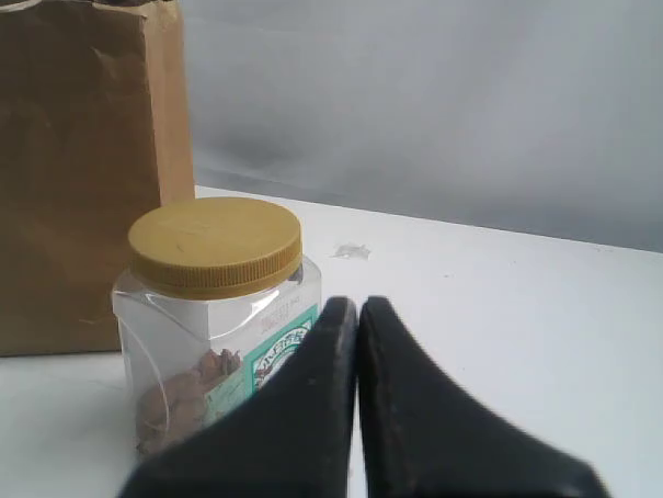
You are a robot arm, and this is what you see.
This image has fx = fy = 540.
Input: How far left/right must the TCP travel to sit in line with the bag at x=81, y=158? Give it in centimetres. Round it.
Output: About 19 centimetres to the left, I think.
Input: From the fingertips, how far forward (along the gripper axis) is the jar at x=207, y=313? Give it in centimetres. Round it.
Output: About 14 centimetres, forward only.
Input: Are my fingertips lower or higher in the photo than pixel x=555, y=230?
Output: In the photo, the fingertips appear lower than pixel x=555, y=230.
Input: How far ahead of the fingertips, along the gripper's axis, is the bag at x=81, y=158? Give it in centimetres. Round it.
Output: That'd be 27 centimetres.
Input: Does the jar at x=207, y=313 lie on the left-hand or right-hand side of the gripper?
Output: Left.
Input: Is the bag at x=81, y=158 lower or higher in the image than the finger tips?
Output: In the image, the bag at x=81, y=158 appears higher than the finger tips.
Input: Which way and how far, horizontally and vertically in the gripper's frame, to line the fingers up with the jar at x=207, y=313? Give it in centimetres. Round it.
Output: The gripper should go 7 centimetres to the left and 7 centimetres down.
